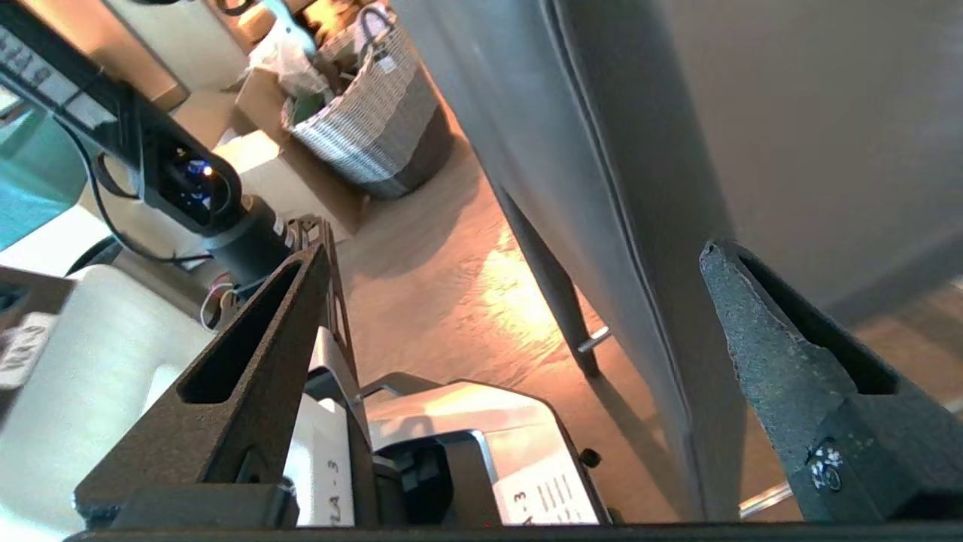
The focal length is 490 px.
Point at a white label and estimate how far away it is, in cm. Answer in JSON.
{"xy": [539, 494], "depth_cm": 52.7}
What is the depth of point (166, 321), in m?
0.282
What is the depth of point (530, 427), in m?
0.581
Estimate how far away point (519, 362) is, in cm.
92.8
